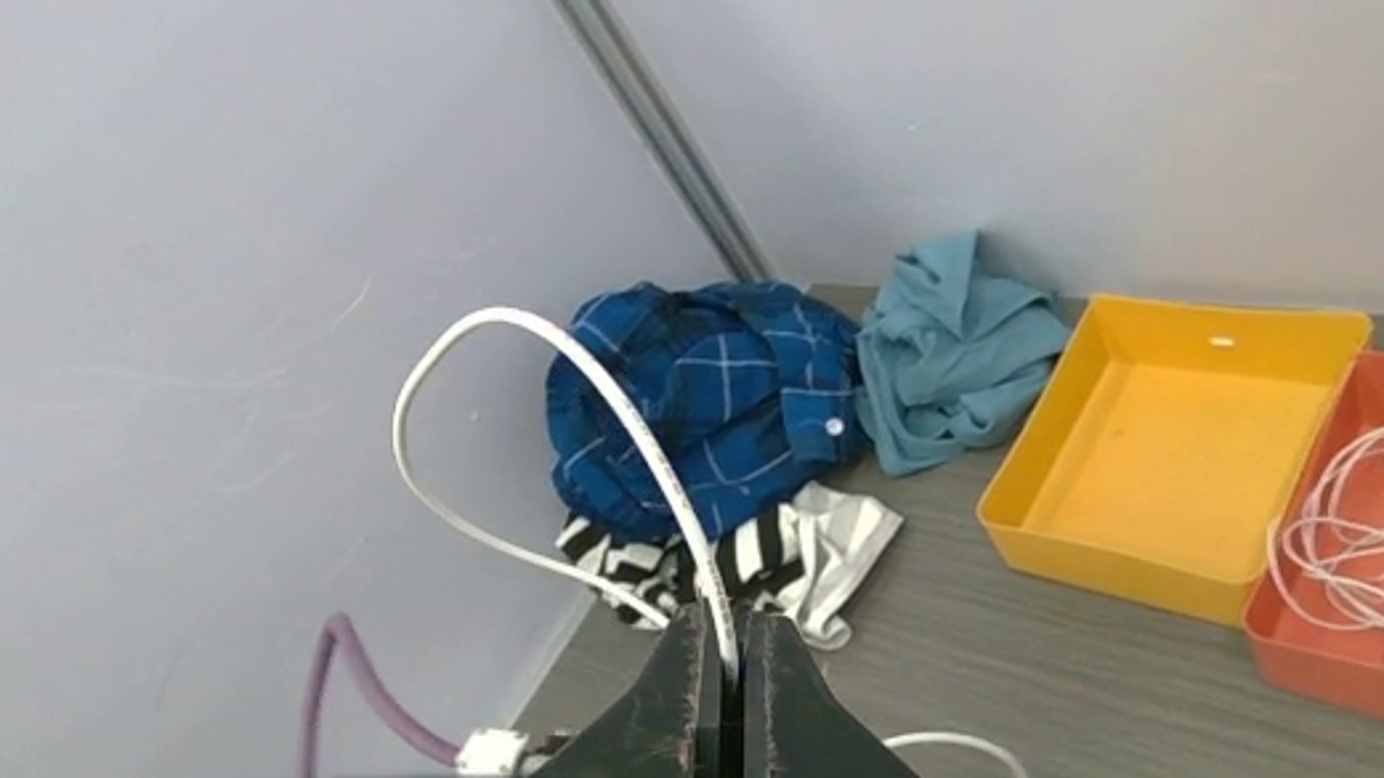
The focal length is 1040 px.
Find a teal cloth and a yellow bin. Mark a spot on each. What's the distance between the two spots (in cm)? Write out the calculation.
Teal cloth: at (960, 346), depth ≈ 76.3 cm
Yellow bin: at (1148, 471), depth ≈ 70.5 cm
Offset across the image ≈ 15.0 cm
Depth offset = 76.3 − 70.5 = 5.8 cm
Distance = √(offset across the image² + depth offset²) = √(15.0² + 5.8²) = 16.1 cm
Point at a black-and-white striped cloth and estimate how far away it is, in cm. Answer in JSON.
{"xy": [806, 550], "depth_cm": 76.3}
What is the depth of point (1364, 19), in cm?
54.5
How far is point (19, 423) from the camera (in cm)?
62.0
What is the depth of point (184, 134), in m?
0.655
